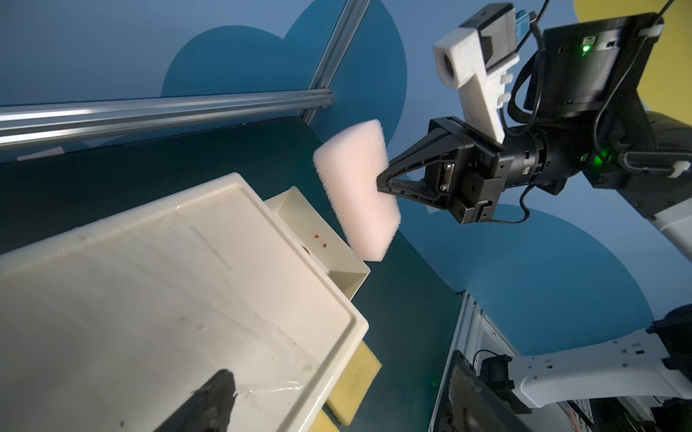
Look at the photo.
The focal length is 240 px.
Comparing how far the surface at column 488, row 343 and the surface at column 552, row 73 are from the camera, the farther is the surface at column 488, row 343.
Taking depth into account, the surface at column 456, row 84 and the surface at column 552, row 73 are 10cm apart.
Measured from the camera, the surface at column 134, row 309 is 14cm away.
Comparing the surface at column 155, row 305 with the surface at column 518, row 172, the nearer to the camera is the surface at column 155, row 305.
The distance from the camera to the surface at column 88, row 309 comes out to 13cm.
Taking depth into account, the surface at column 488, row 343 and the surface at column 88, row 309 are 81cm apart.
The surface at column 456, row 84 sits 18cm from the camera.
distance from the surface at column 518, row 172 to the surface at column 134, row 309 is roughly 31cm
